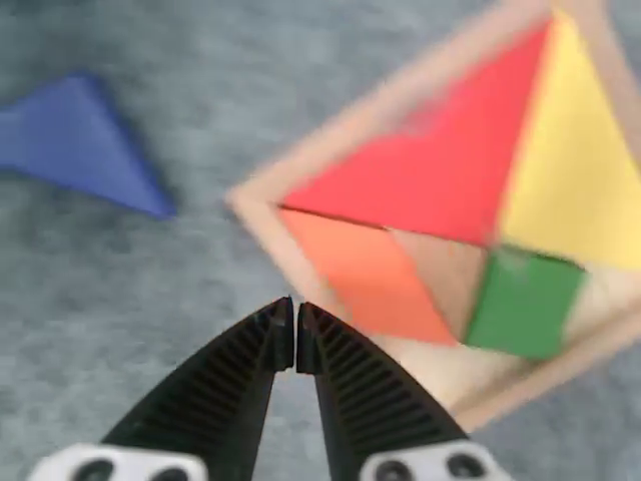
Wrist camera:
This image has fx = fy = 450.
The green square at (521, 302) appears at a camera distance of 157 mm.
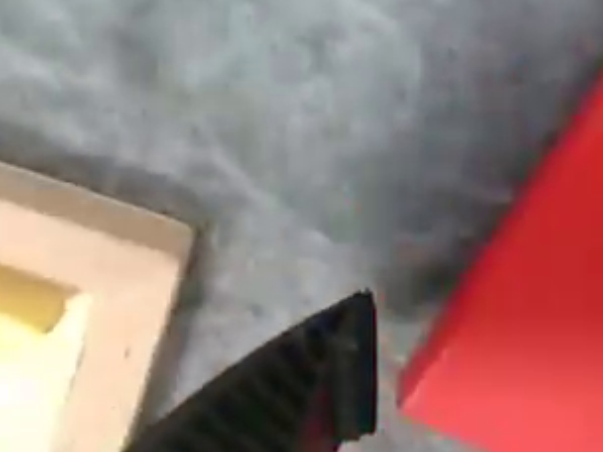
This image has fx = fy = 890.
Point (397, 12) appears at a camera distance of 105 mm.
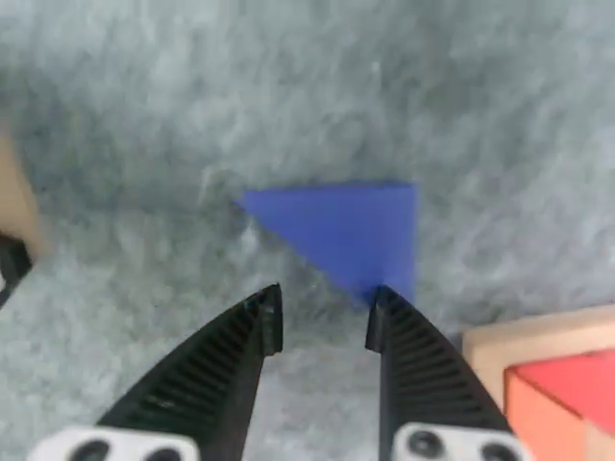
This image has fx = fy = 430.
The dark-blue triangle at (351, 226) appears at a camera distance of 126 mm.
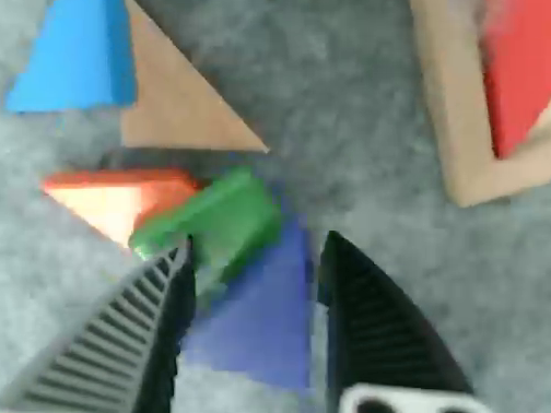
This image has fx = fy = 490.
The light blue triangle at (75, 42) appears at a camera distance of 102 mm.
